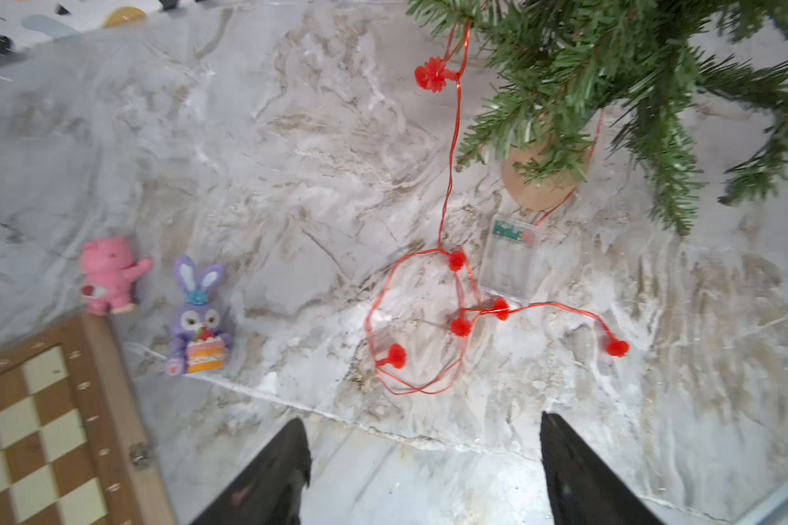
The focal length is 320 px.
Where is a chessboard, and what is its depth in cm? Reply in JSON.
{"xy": [56, 468], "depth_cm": 23.4}
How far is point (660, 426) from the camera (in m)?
0.298
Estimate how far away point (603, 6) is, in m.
0.143
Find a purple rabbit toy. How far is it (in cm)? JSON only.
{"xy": [202, 343], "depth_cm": 26.4}
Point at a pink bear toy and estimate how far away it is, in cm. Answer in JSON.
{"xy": [106, 259], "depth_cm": 28.1}
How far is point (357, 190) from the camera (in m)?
0.344
